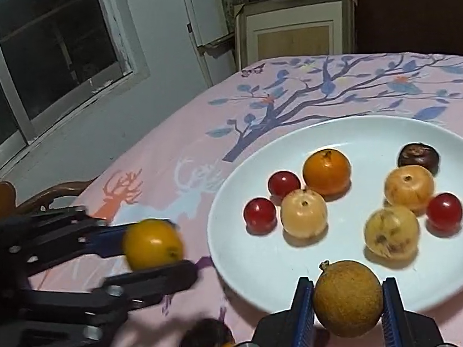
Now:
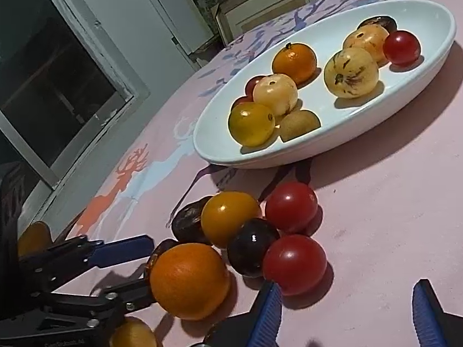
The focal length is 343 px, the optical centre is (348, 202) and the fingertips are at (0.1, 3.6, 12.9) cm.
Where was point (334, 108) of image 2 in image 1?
[364, 258]
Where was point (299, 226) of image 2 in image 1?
out of view
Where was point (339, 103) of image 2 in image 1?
[370, 254]
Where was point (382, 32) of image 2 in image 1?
[430, 182]
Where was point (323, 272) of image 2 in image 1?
out of view
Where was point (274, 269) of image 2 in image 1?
out of view
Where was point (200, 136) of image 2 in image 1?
[214, 224]
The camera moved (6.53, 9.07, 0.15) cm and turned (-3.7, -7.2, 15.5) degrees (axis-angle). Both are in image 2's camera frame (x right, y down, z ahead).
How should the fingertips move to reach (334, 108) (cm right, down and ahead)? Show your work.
In image 1: (364, 258)
Lens distortion: small
Without the rotation = (364, 258) rotated by (3.7, 7.2, -15.5) degrees = (418, 224)
Parallax in y = 224 - 108 = 116 px
Pixels from centre = 224 - 202 = 22 px
Depth = (focal length × move down - pixels from centre × move ahead) / parallax = (343 × 9.07 - 22 × 0.15) / 116 = (3111.01 - 3.3) / 116 = 3107.71 / 116 = 26.8 cm
Right of the camera ≈ -1.1 cm
Down from the camera ≈ -7.5 cm
From the fingertips = (right, down, depth) - fingertips = (-1.1, -7.5, 26.8) - (0.1, 3.6, 12.9) = (-1.2, -11.1, 13.9) cm
Between the fingers? no
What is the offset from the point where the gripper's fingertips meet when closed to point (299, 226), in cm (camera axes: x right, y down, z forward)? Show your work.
In image 1: out of view, so can't triangulate
Depth ≈ 19.1 cm
Right of the camera = (x - centre x) × depth / focal length = (299 - 348) × 19.1 / 343 = -2.7 cm
Down from the camera = (y - centre y) × depth / focal length = (226 - 202) × 19.1 / 343 = 1.3 cm
From the fingertips = (right, down, depth) - fingertips = (-2.7, 1.3, 19.1) - (0.1, 3.6, 12.9) = (-2.8, -2.3, 6.2) cm
Between the fingers? no
